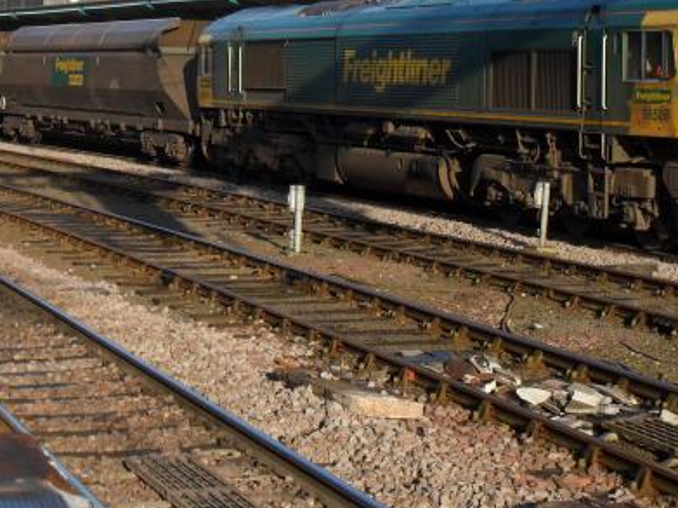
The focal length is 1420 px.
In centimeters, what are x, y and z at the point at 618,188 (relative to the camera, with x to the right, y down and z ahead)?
(329, -79, 1706)

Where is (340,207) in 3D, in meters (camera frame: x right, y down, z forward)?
(0.02, -0.74, 22.36)

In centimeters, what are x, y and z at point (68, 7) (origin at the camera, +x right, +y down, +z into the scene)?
(-695, -633, 3589)

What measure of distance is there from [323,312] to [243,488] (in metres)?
5.46

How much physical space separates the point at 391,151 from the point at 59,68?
14439 mm

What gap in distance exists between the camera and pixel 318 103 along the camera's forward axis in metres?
22.7

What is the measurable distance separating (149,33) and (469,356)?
1894 centimetres

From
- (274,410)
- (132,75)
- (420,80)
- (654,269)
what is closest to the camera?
(274,410)

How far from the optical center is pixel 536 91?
58.8 feet

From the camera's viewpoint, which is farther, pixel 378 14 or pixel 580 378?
pixel 378 14

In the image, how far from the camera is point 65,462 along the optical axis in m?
8.32

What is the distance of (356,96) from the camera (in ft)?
71.1

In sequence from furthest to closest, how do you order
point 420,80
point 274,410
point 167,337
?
point 420,80 → point 167,337 → point 274,410

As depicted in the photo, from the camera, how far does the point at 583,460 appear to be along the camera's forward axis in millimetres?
8738

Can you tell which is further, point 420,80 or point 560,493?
point 420,80

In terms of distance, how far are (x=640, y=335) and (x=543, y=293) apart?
5.92 ft

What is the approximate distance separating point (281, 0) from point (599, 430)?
20.1 m

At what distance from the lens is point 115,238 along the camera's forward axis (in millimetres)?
18404

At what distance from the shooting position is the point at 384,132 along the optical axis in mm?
21386

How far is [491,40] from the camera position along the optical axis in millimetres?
18677

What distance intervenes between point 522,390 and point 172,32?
19921mm

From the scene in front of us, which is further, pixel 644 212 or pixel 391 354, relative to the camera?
pixel 644 212

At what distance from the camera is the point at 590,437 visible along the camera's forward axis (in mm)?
8795
